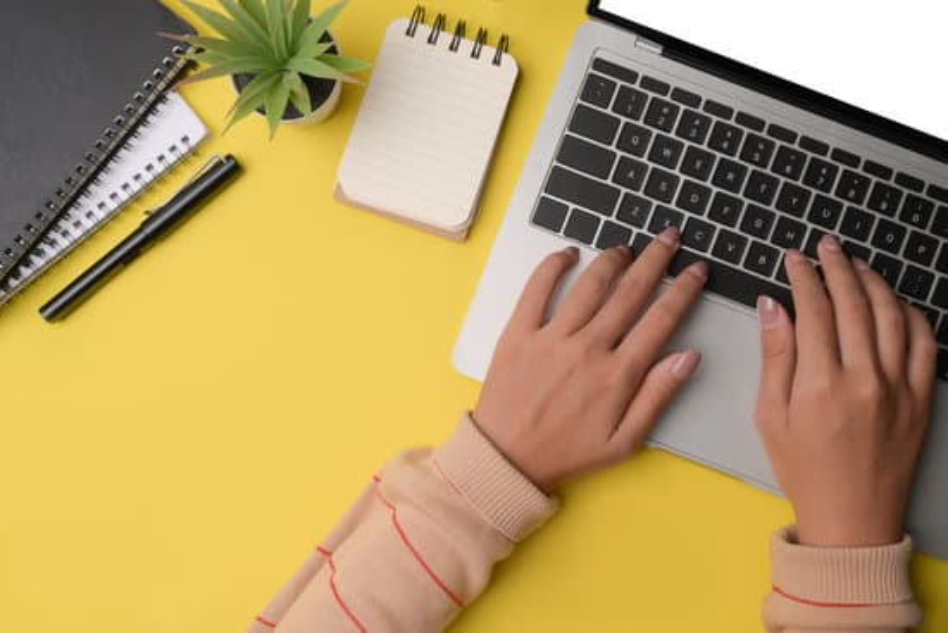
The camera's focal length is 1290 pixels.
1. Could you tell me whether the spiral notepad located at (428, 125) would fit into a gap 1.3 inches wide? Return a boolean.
False
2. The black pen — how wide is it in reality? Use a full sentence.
To grasp the black pen, the gripper must open about 0.5 inches.
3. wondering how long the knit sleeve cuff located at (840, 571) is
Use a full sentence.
The estimate for the length of the knit sleeve cuff located at (840, 571) is 2.9 inches.
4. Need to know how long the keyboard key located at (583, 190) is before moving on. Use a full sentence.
The span of the keyboard key located at (583, 190) along its longest direction is 1.6 inches.
